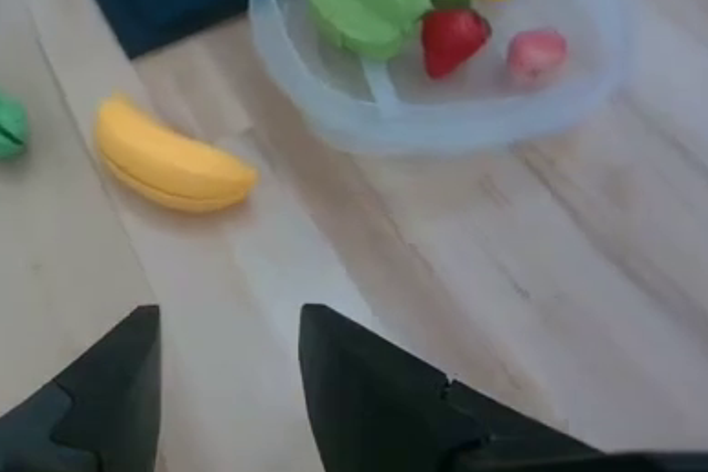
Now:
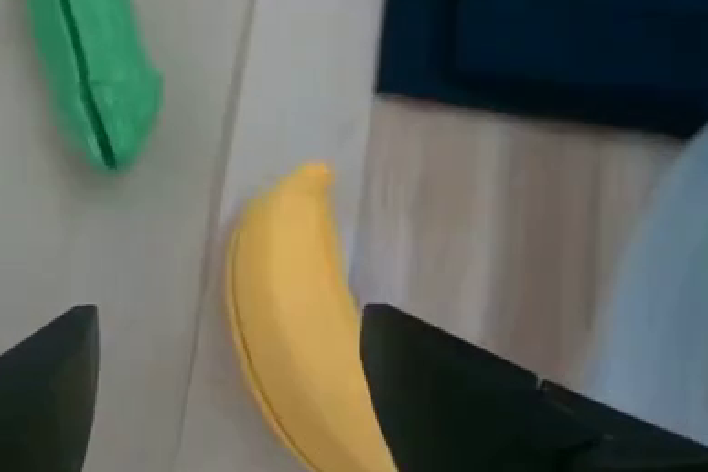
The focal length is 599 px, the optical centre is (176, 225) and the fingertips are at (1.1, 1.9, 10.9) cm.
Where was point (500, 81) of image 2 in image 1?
[180, 16]
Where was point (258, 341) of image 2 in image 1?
[143, 171]
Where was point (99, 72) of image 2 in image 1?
out of view
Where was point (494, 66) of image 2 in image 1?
[172, 12]
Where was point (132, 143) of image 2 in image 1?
[22, 128]
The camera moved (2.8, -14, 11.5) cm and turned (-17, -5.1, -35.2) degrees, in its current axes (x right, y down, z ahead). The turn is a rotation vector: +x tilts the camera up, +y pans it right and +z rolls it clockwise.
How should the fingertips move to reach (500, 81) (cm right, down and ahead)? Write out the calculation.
Same point in image 1: (180, 16)
Lens distortion: small
Corrected for the turn = (180, 16) rotated by (17, 5.1, 35.2) degrees = (436, -138)
Shift in y = -138 - 81 = -219 px
Pixels from centre = -138 - 225 = -363 px
Depth = (focal length * move down - pixels from centre * move ahead) / shift = (599 * (-14) - (-363) * 11.5) / (-219) = (-8386 - (-4174.5)) / (-219) = -4211.5 / (-219) = 19.2 cm
Right of the camera = (x - centre x) * depth / focal length = (500 - 176) * 19.2 / 599 = 10.4 cm
Down from the camera = (y - centre y) * depth / focal length = (81 - 225) * 19.2 / 599 = -4.6 cm
Offset = (right, down, depth) - fingertips = (10.4, -4.6, 19.2) - (1.1, 1.9, 10.9) = (9.3, -6.5, 8.3) cm
If I closed now, would that point be between the fingertips? no
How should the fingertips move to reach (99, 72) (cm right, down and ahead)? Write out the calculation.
Same point in image 1: out of view, so can't triangulate
Estimated depth ~ 16.7 cm
Right of the camera = (x - centre x) * depth / focal length = (99 - 176) * 16.7 / 599 = -2.1 cm
Down from the camera = (y - centre y) * depth / focal length = (72 - 225) * 16.7 / 599 = -4.3 cm
Offset = (right, down, depth) - fingertips = (-2.1, -4.3, 16.7) - (1.1, 1.9, 10.9) = (-3.2, -6.2, 5.8) cm
If I closed now, would that point be between the fingertips? no
